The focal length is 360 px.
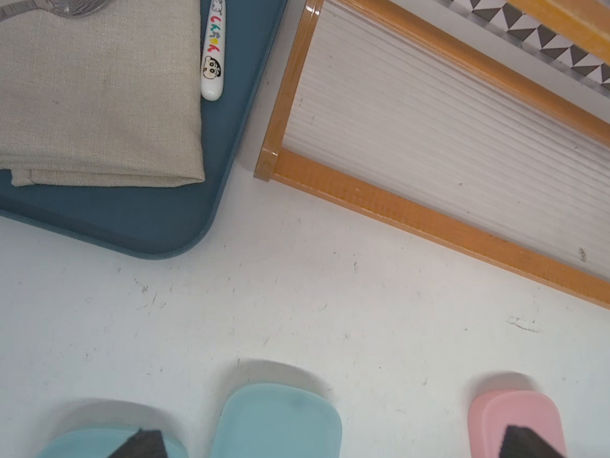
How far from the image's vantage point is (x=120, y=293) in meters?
0.225

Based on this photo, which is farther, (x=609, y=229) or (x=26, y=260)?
(x=609, y=229)

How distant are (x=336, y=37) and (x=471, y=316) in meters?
0.251

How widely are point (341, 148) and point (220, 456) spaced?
0.218m

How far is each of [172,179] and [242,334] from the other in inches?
4.21

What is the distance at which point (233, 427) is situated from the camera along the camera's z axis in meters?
0.214

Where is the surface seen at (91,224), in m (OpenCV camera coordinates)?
(-0.133, -0.002, 0.227)

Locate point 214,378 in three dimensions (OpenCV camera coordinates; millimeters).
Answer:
(-57, 89, 227)

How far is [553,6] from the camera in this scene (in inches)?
5.70

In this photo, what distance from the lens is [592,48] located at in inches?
6.08

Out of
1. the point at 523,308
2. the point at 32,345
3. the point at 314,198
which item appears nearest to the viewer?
the point at 32,345

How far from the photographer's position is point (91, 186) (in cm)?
23.3

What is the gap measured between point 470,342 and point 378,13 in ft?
0.909

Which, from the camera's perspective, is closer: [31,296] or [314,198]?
[31,296]

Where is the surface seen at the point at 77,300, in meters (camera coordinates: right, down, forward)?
(-0.136, 0.041, 0.217)

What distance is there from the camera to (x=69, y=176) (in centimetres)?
22.3

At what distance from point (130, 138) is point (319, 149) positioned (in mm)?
134

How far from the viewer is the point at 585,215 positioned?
1.171 feet

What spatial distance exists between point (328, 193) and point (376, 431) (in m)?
0.160

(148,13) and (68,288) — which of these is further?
(148,13)

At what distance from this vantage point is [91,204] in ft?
0.756

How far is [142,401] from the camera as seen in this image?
212 mm

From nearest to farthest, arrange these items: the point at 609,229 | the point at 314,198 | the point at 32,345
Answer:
the point at 32,345 → the point at 314,198 → the point at 609,229
